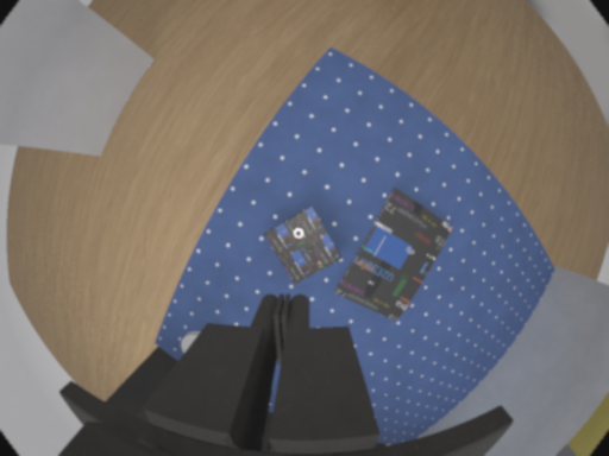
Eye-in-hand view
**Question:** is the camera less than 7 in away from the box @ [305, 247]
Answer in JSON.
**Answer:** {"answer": false}

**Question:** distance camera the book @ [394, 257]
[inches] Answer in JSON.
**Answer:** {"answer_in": 14.4}

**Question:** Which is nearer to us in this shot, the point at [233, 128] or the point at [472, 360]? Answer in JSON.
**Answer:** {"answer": "point at [472, 360]"}

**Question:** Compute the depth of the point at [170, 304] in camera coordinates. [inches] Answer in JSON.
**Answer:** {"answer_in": 15.9}

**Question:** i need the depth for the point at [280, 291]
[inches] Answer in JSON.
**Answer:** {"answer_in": 15.4}

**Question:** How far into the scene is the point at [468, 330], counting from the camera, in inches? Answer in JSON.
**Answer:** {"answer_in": 15.6}

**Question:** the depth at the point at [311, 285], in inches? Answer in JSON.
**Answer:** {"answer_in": 15.3}

